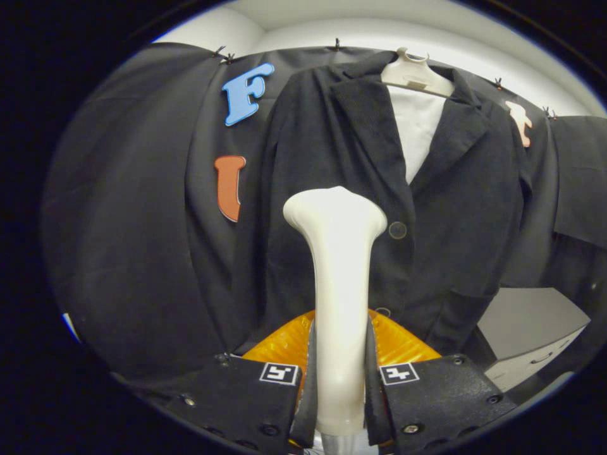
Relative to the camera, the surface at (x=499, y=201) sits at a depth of 16.0 centimeters.
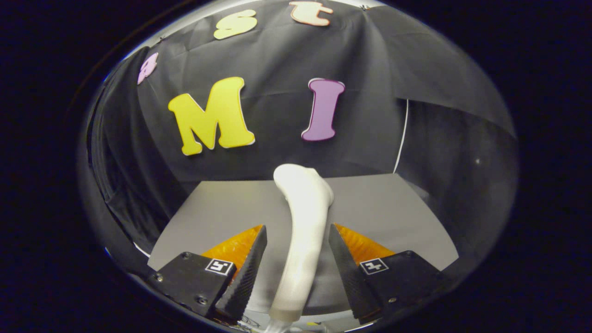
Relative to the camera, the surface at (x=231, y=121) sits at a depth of 49.0 centimeters.
